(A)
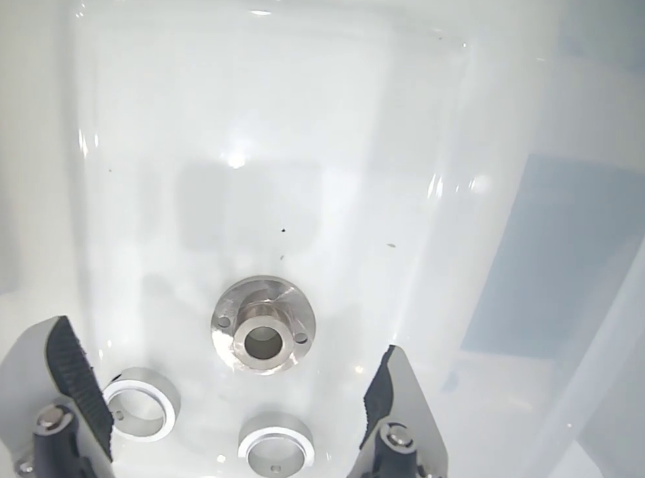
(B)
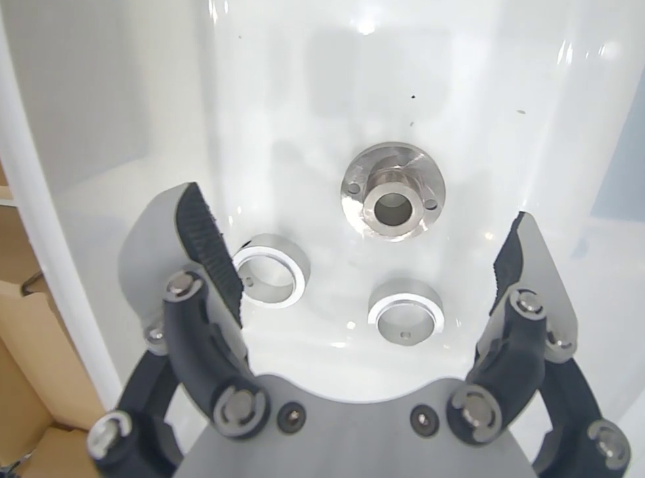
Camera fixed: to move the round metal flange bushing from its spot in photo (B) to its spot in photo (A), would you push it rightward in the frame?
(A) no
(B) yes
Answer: A
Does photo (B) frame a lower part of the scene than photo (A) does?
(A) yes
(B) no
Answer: A
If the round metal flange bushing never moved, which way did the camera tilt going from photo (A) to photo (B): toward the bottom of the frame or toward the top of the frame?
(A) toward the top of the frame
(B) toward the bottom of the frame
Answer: B
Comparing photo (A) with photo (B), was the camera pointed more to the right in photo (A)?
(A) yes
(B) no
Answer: A
